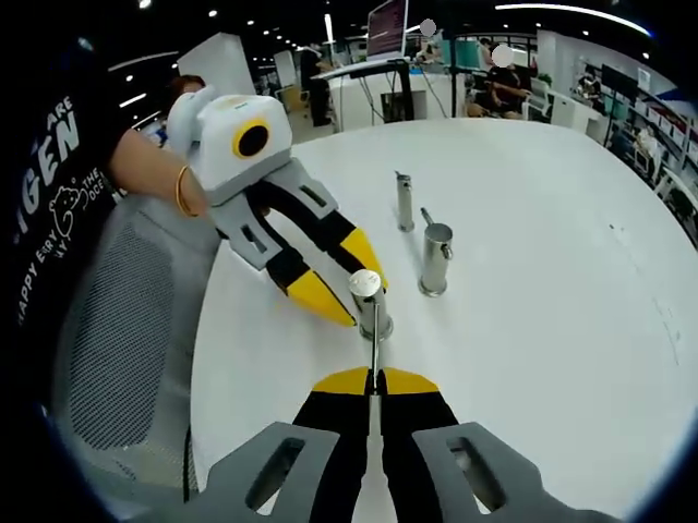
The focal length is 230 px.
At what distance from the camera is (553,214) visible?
0.757 feet

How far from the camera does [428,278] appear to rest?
0.589ft

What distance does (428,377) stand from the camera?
14.9 centimetres

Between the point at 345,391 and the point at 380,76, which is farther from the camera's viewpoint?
the point at 380,76

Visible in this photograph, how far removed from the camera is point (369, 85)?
4.850ft

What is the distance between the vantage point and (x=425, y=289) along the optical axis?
0.193 m

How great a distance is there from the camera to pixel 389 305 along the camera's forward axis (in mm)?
192

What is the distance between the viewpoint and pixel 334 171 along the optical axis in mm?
361

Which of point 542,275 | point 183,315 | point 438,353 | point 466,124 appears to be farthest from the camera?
point 466,124

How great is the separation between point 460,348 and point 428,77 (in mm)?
2119

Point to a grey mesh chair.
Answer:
(120,338)

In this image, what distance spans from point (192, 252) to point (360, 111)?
1892mm

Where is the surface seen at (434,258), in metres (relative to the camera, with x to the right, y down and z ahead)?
(0.050, -0.005, 0.158)

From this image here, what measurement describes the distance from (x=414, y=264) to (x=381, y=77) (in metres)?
1.960

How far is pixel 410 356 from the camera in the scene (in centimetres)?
16.1

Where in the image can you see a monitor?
(387,27)

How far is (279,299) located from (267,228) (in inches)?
3.44

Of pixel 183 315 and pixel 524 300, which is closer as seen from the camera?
pixel 524 300

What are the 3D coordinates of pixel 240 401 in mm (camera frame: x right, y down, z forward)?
(-104, 114, 151)
